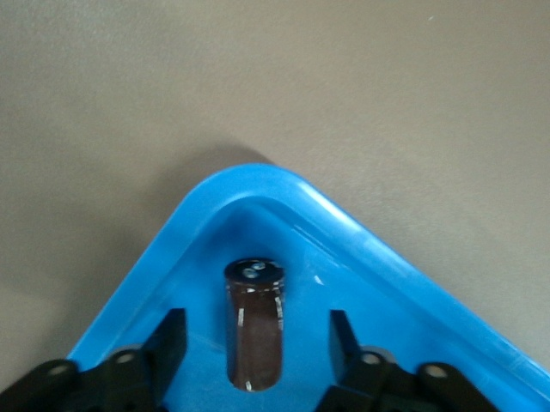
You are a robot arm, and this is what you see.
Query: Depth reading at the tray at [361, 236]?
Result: 14.6 cm
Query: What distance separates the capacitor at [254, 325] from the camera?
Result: 15.3 cm
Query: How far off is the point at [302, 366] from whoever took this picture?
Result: 19.8 cm
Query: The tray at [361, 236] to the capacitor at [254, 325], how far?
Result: 6.4 cm
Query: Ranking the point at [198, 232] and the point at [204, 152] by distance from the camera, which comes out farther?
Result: The point at [204, 152]
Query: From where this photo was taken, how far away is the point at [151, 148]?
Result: 15.5 cm
